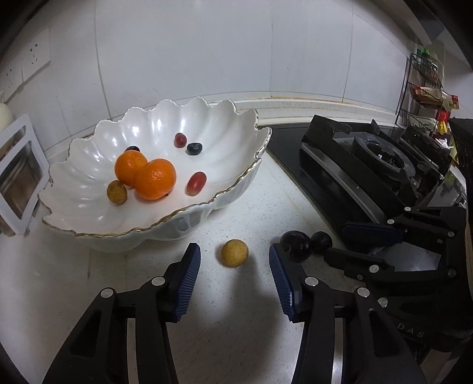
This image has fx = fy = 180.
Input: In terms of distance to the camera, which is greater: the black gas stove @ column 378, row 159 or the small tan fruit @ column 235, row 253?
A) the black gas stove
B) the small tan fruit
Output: A
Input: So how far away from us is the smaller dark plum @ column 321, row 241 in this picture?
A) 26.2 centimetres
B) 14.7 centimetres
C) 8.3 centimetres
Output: B
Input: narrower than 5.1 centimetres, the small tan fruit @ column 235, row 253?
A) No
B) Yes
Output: B
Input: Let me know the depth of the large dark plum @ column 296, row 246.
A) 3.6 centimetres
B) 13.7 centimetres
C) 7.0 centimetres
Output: B
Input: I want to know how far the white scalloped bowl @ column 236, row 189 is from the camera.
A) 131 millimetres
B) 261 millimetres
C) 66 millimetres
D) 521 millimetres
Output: A
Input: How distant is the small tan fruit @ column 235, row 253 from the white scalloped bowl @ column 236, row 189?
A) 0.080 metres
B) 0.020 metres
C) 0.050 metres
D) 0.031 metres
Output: C
